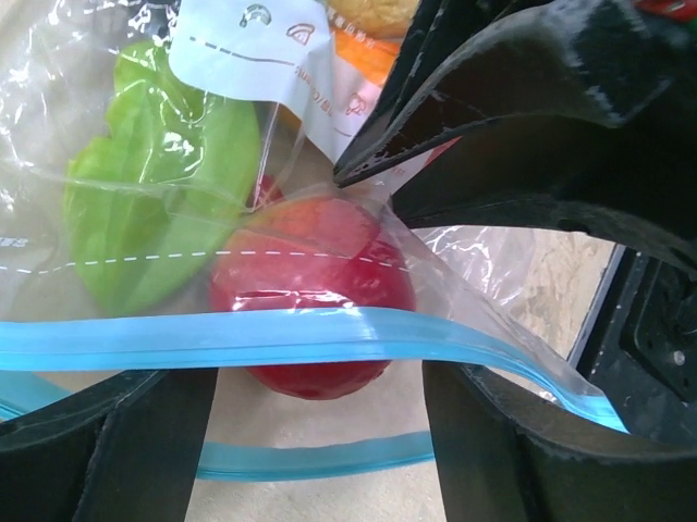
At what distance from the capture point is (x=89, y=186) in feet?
0.475

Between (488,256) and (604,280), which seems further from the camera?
(604,280)

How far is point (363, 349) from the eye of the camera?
9.3 cm

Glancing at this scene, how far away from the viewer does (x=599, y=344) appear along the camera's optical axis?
0.292 metres

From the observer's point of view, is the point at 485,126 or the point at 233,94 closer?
the point at 485,126

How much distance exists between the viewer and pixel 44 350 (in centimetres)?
9.9

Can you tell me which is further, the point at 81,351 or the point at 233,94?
the point at 233,94

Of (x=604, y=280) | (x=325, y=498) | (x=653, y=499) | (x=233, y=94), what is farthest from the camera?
(x=604, y=280)

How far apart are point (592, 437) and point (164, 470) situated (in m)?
0.086

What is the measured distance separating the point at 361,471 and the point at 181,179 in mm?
142

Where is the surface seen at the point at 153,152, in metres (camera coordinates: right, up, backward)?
(-0.061, 0.034, -0.146)

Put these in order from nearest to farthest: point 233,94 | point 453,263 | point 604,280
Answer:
1. point 233,94
2. point 453,263
3. point 604,280

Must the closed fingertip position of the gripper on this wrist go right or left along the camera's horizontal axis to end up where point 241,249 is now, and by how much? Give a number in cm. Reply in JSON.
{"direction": "left", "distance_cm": 2.2}

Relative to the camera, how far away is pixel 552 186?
0.391 feet

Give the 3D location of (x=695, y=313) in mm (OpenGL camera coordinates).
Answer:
(238, -36, -322)

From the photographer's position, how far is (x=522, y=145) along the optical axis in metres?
0.136

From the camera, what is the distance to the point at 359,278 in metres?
0.126

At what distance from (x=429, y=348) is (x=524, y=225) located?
6.3 cm

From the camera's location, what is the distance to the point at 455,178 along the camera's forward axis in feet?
0.509

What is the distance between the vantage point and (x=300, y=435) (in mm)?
201

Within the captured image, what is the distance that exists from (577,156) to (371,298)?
0.063m

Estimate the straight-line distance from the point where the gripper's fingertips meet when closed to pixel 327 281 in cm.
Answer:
3.0

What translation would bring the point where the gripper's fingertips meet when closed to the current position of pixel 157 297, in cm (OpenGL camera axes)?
(-5.3, 1.3, -0.5)

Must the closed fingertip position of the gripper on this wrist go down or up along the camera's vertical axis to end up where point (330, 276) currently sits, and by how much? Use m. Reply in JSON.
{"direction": "up", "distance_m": 0.021}

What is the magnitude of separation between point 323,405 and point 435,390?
9.3 cm

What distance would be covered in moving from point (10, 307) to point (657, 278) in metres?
0.359

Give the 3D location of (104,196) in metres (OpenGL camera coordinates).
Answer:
(-0.076, 0.020, -0.144)
